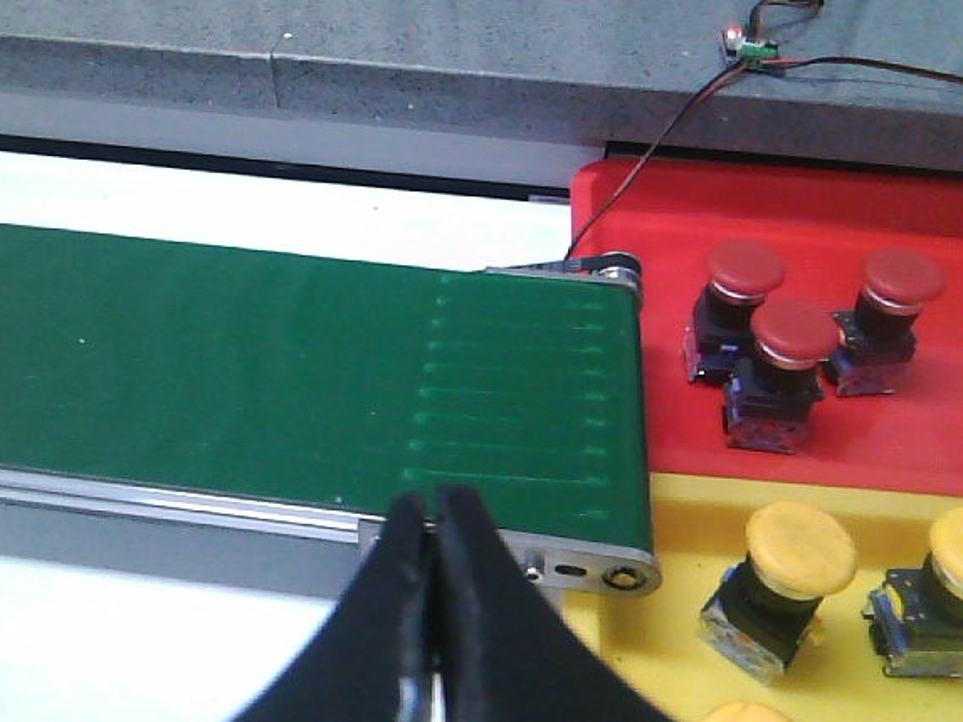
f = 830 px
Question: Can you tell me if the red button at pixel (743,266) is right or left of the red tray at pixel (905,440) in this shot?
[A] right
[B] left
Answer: [B] left

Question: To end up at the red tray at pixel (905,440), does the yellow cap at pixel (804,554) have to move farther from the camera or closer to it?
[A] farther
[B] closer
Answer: [A] farther

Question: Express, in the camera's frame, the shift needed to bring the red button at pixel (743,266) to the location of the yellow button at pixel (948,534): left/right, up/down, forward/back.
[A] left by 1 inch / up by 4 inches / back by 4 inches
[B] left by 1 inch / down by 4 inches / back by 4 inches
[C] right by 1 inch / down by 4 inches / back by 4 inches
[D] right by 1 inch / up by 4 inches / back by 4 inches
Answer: [C] right by 1 inch / down by 4 inches / back by 4 inches

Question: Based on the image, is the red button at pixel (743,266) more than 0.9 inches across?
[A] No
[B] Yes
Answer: [B] Yes

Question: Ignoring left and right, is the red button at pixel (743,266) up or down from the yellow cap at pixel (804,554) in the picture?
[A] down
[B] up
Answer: [B] up

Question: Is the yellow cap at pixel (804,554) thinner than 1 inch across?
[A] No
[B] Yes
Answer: [A] No

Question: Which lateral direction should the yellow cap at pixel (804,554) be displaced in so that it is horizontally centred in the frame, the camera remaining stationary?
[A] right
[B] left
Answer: [B] left

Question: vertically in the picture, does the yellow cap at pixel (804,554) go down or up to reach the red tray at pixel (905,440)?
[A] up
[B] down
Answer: [A] up

